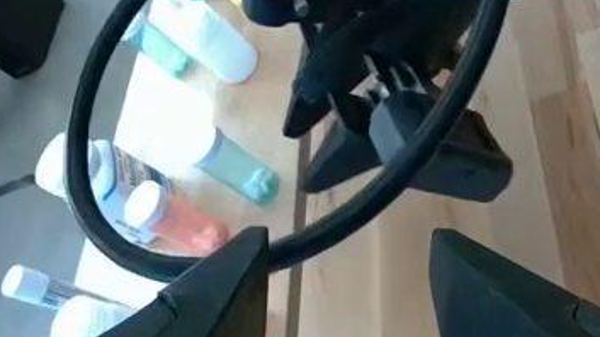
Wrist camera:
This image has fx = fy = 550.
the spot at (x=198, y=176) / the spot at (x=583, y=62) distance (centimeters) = 30.7
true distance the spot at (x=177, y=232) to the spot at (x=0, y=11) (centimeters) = 316.0
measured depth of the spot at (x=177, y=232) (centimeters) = 31.5
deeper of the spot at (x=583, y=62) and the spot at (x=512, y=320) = spot at (x=583, y=62)
